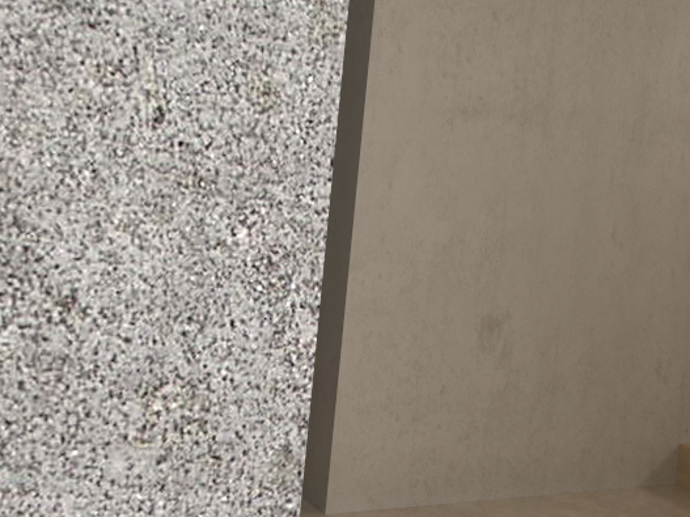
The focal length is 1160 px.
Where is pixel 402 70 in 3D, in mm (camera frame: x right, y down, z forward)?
(208, -680, 4155)

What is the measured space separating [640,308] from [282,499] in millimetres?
4477

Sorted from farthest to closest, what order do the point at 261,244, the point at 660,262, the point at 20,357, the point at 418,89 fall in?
the point at 660,262 > the point at 418,89 > the point at 261,244 > the point at 20,357

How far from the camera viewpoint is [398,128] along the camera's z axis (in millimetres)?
4180

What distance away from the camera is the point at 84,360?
1.56 ft

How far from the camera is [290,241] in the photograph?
20.1 inches

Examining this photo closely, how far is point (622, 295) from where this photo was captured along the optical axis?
15.6 ft

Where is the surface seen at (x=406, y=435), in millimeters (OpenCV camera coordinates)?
(231, 658, 4371)

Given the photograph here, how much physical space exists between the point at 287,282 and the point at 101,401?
92 millimetres

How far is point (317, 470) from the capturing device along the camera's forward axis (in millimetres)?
4328

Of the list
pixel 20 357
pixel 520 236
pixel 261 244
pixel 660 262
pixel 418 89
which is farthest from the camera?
pixel 660 262

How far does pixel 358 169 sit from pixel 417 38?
1.72 ft

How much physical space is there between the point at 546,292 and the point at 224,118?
4.18 m

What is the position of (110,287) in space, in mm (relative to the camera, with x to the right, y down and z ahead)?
(-94, 11, 477)

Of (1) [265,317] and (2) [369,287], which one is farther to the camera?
(2) [369,287]

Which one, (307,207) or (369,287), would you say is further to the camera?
(369,287)

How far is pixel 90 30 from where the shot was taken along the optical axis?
1.51ft

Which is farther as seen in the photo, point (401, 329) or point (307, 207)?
point (401, 329)

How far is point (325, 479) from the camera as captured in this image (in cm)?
427

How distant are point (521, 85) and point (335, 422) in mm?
1447

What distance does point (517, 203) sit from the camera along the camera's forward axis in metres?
4.46

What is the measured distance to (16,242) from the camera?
458 mm

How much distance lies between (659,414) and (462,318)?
1.13m
